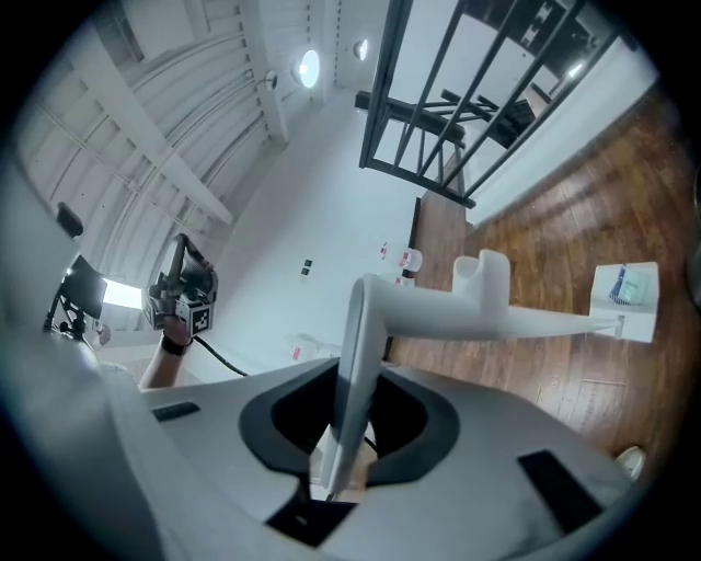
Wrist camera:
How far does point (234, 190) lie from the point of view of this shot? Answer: 2.13 m
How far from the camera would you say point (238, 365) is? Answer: 1.71 m
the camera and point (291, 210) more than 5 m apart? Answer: no
